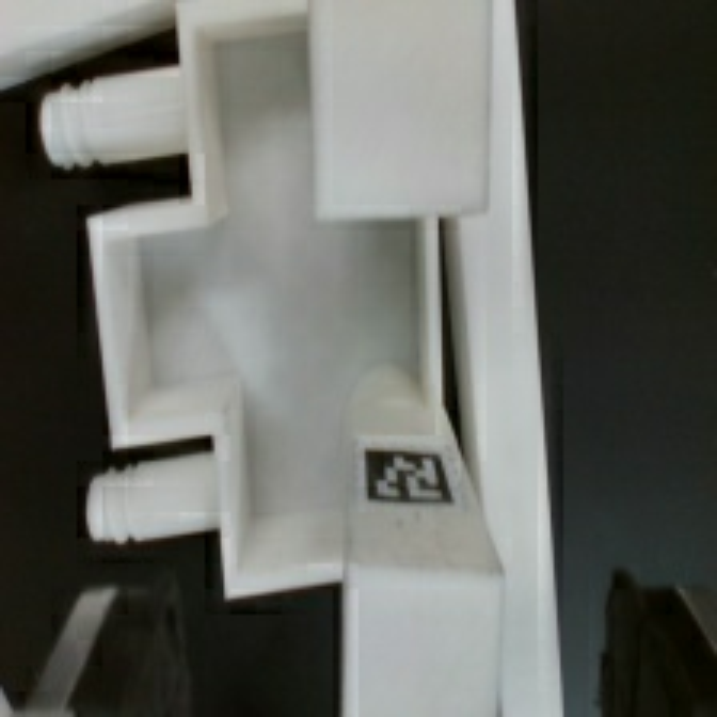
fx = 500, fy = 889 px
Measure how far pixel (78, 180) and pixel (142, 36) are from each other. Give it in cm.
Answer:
~3.7 cm
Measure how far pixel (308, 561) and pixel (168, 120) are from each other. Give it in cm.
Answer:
~8.9 cm
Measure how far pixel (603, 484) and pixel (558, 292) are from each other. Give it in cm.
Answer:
~4.6 cm
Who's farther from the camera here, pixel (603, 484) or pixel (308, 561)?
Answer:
pixel (603, 484)
